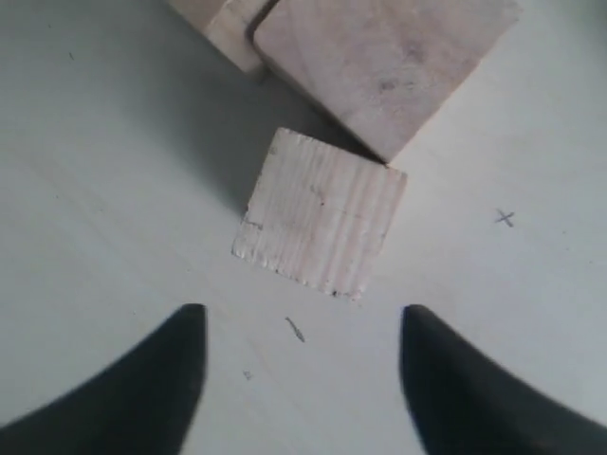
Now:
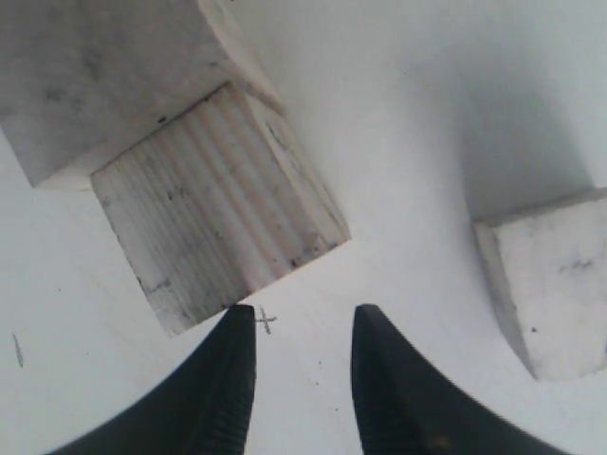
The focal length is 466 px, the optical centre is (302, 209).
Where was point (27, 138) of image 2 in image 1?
[364, 108]
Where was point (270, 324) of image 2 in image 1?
[511, 219]
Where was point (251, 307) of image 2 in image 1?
on the gripper
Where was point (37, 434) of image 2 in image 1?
[336, 390]
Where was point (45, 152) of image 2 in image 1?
[383, 112]
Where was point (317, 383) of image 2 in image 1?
[564, 248]
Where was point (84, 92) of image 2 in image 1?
[403, 55]
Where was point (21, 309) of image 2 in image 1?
[285, 293]
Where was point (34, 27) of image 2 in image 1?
[342, 22]
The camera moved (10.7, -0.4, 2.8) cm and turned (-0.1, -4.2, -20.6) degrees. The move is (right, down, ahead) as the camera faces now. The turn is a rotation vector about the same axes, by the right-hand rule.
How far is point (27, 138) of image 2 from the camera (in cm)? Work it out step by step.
Match in image 1: (364, 108)
Lens distortion: small
Corrected for the turn = (364, 108) rotated by (0.1, 4.2, 20.6) degrees = (431, 140)
Parallax in x = 431 − 27 = 404 px
Pixels from centre = 431 − 302 = 129 px
Depth = (focal length × move right − pixels from centre × move ahead) / parallax = (466 × 10.7 − 129 × 2.8) / 404 = (4986.2 − 361.2) / 404 = 4625 / 404 = 11.4 cm
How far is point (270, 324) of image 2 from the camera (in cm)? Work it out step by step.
Match in image 1: (511, 219)
Lens distortion: small
Corrected for the turn = (511, 219) rotated by (0.1, 4.2, 20.6) degrees = (535, 300)
Parallax in x = 535 − 270 = 265 px
Pixels from centre = 535 − 302 = 233 px
Depth = (focal length × move right − pixels from centre × move ahead) / parallax = (466 × 10.7 − 233 × 2.8) / 265 = (4986.2 − 652.4) / 265 = 4333.8 / 265 = 16.4 cm
